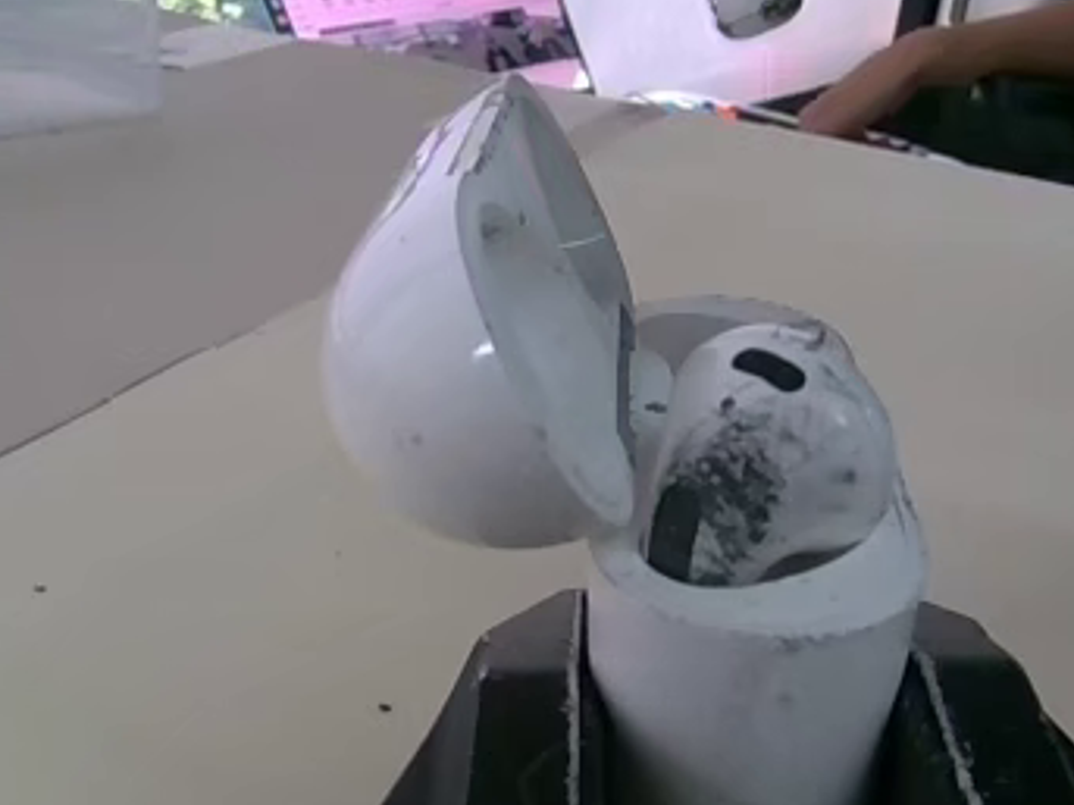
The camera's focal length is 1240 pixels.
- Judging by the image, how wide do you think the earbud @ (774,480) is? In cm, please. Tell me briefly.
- 1.4 centimetres, roughly.
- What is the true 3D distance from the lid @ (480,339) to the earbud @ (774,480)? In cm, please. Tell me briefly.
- Estimated: 1.9 centimetres.
